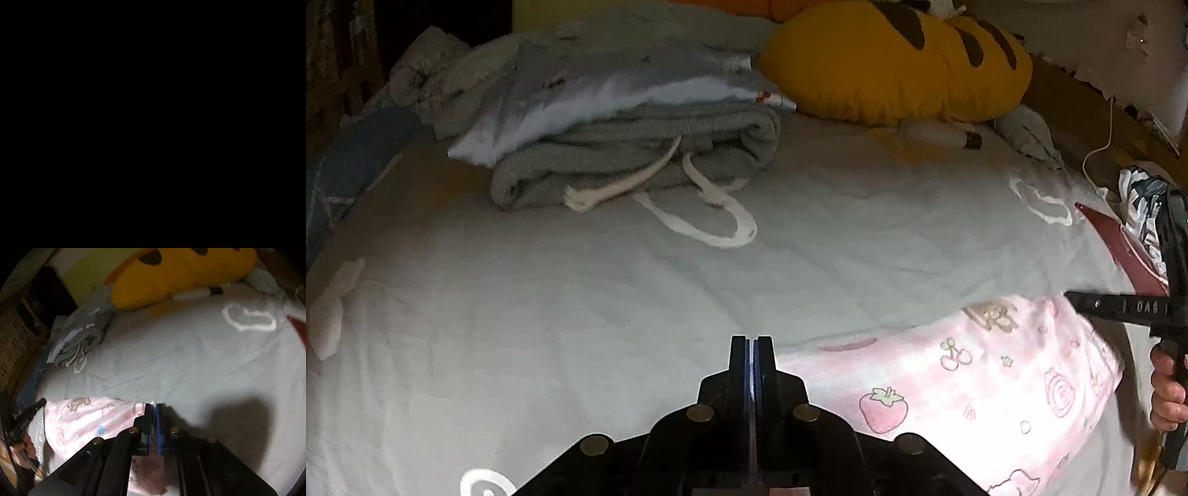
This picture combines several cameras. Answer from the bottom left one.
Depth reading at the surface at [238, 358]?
13.2 centimetres
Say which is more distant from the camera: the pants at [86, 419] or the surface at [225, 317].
The surface at [225, 317]
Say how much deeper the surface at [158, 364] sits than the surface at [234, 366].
6.0 centimetres
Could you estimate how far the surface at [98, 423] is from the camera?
14.6 centimetres
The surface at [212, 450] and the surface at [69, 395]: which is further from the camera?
The surface at [69, 395]
